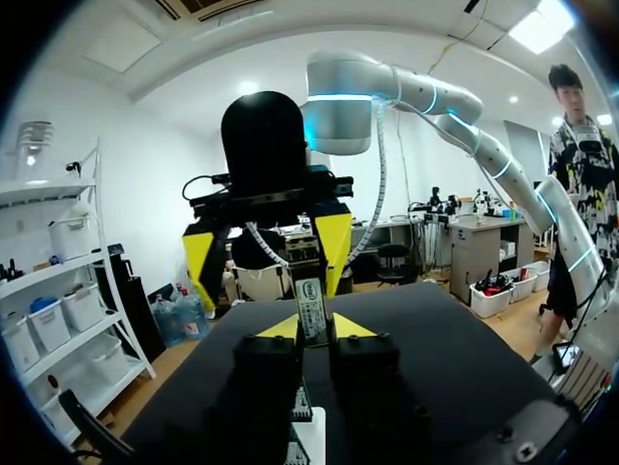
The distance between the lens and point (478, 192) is 2.2 meters.
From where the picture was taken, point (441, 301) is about 0.5 meters away.
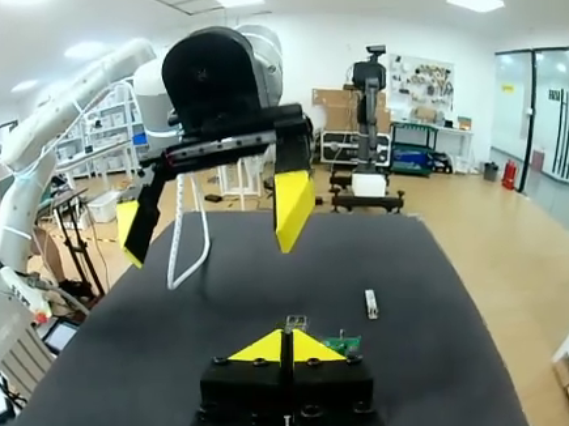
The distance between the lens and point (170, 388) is 0.3 meters.
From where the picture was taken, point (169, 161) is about 0.2 meters away.
